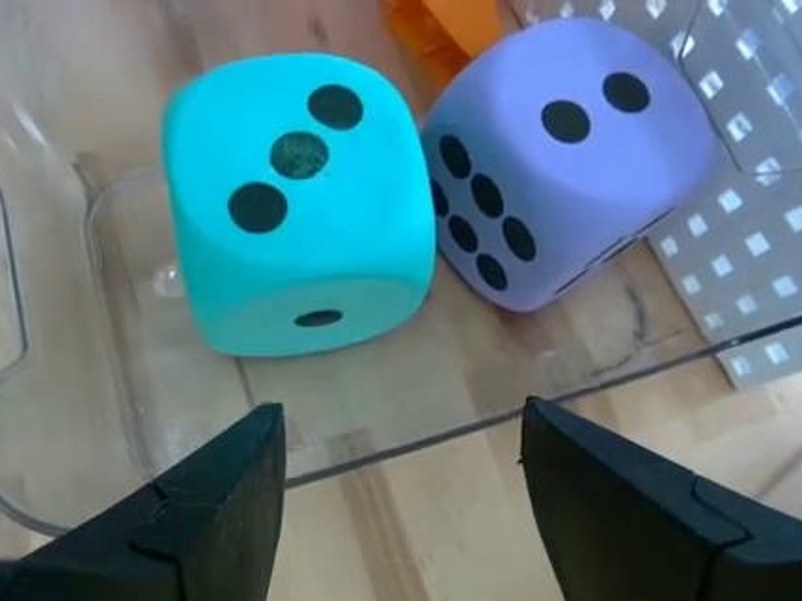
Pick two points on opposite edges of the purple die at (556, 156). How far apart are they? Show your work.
True span ≈ 8.1 cm
Endpoints: (480, 56), (625, 246)
Span in the image = √((625 − 480)² + (246 − 56)²) = 239 px
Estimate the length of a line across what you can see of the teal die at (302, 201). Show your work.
True span ≈ 7.6 cm
Endpoints: (176, 222), (427, 182)
Span in the image = √((427 − 176)² + (222 − 182)²) = 254 px
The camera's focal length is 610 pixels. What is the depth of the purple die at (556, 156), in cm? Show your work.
Depth = focal length × true span / span in the image = 610 × 8.1 / 239 = 20.7 cm
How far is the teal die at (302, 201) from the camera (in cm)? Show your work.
Depth = focal length × true span / span in the image = 610 × 7.6 / 254 = 18.3 cm
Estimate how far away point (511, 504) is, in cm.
24.3
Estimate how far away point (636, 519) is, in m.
0.071
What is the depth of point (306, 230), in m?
0.178
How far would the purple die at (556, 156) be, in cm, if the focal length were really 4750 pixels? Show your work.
Depth = focal length × true span / span in the image = 4750 × 8.1 / 239 = 161.0 cm
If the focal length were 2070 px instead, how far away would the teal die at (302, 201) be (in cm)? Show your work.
Depth = focal length × true span / span in the image = 2070 × 7.6 / 254 = 61.9 cm
